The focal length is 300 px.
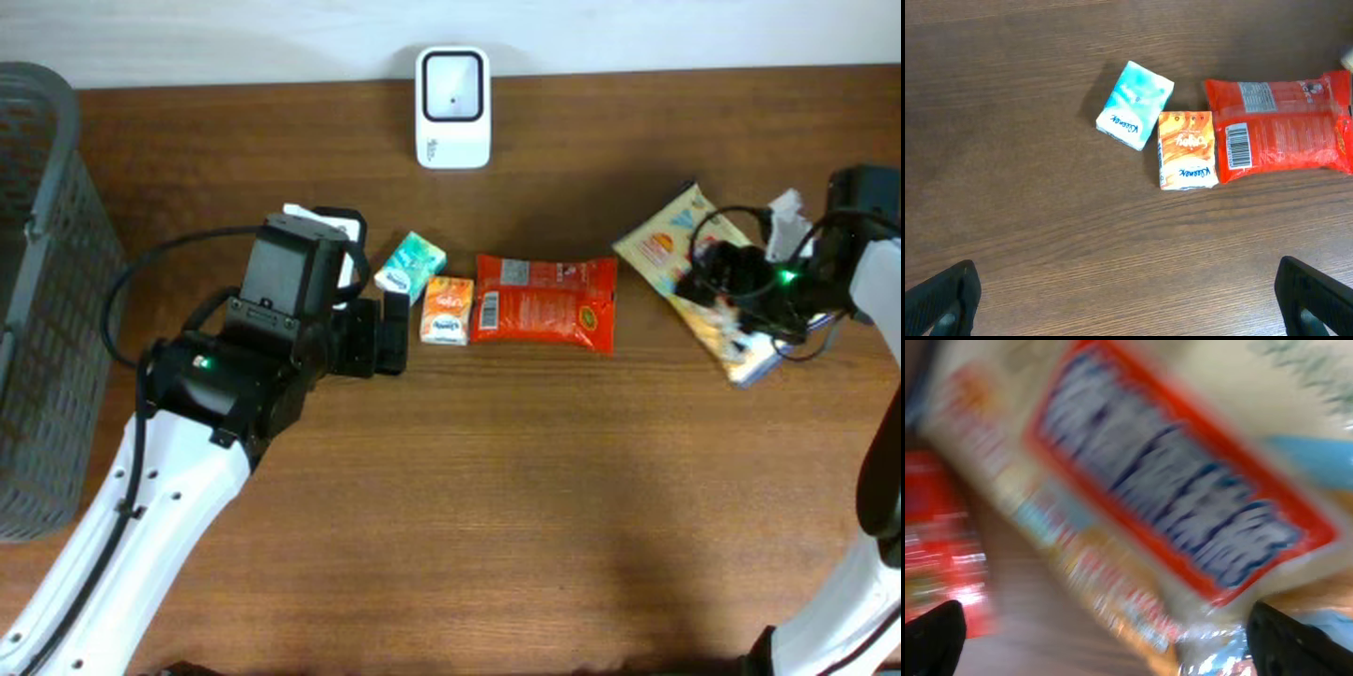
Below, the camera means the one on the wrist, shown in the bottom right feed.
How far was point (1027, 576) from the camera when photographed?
0.559 ft

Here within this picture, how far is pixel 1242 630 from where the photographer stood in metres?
0.114

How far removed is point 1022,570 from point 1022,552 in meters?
0.011

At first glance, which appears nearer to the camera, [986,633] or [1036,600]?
[1036,600]

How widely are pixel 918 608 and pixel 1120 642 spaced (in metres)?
0.123

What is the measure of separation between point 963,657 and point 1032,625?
9.1 cm

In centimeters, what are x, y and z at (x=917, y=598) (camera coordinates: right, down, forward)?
(-12.5, 5.3, 16.8)

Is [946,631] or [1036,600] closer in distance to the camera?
[946,631]

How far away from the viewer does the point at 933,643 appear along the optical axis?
74mm

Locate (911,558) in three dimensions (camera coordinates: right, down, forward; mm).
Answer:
(-123, 28, 161)

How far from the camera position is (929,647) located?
0.073 m

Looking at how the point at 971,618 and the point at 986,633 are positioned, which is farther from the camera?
the point at 986,633

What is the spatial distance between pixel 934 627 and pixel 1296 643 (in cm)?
9.1

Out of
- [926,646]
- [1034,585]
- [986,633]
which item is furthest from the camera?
[986,633]

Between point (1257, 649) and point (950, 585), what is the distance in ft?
0.523

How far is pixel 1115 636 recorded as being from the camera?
0.150 m

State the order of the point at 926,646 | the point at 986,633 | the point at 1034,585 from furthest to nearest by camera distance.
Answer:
1. the point at 986,633
2. the point at 1034,585
3. the point at 926,646

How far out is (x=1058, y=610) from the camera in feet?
0.539

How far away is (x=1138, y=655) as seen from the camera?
0.147 meters

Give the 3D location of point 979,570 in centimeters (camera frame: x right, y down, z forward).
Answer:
(-9.1, 3.8, 17.7)

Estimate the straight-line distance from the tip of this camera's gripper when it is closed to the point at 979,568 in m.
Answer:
0.117

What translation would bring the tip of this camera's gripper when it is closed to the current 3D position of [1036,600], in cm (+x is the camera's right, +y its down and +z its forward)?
(-4.6, 1.9, 7.6)

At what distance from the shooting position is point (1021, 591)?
175mm

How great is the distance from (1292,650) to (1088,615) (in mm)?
102

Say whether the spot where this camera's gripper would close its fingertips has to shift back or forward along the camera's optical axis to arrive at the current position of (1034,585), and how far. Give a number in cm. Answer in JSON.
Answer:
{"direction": "forward", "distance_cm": 7.5}

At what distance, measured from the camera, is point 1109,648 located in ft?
0.505
